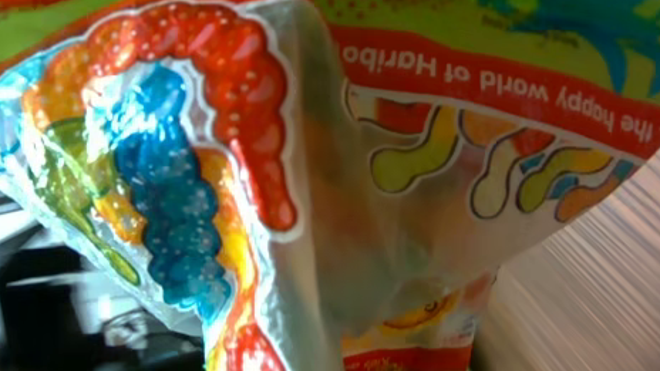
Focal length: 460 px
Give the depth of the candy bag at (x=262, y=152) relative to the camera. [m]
Its depth is about 0.062m.
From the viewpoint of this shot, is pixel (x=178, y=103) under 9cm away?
Yes.
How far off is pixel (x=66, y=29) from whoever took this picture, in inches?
Around 2.8in.
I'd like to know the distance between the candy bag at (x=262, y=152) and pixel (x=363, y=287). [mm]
About 29mm, straight-line.
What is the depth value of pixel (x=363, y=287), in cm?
Depth: 7.6cm.
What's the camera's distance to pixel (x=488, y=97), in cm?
Estimated at 8.4cm.
